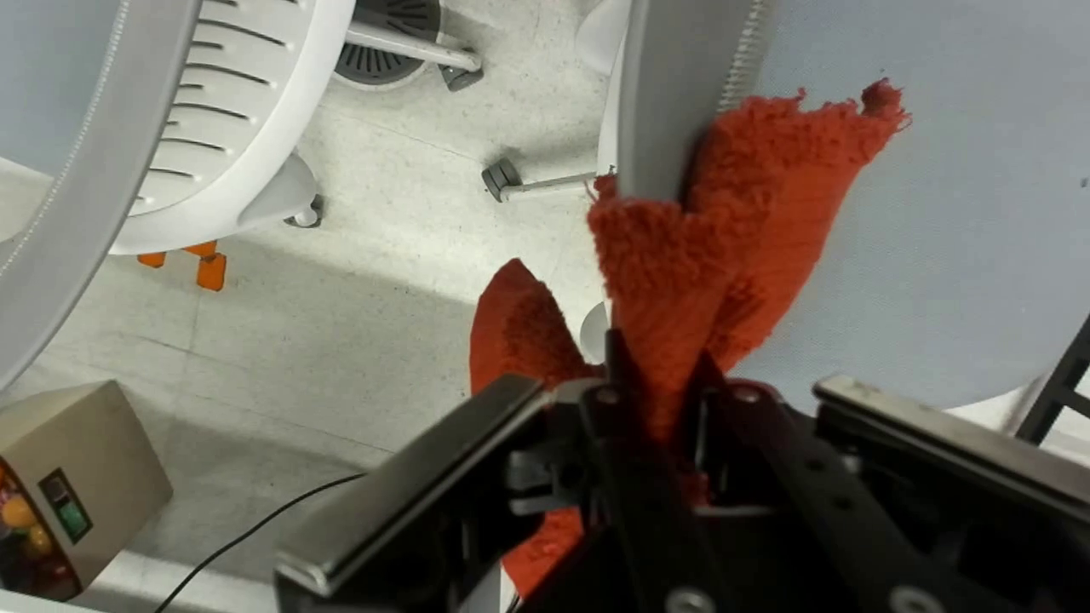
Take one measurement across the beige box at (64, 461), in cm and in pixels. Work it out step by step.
Actual span ≈ 33.1 cm
Opposite edges: (34, 396), (110, 560)
Span in pixels = √((110 − 34)² + (560 − 396)²) = 181 px
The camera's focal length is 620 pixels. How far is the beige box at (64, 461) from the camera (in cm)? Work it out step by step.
Distance from the camera = focal length × actual span / span in pixels = 620 × 33.1 / 181 = 113.4 cm
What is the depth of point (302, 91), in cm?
60.4
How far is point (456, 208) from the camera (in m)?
1.130
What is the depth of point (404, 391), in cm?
123.0
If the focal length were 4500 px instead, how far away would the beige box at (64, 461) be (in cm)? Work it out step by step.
Distance from the camera = focal length × actual span / span in pixels = 4500 × 33.1 / 181 = 822.9 cm
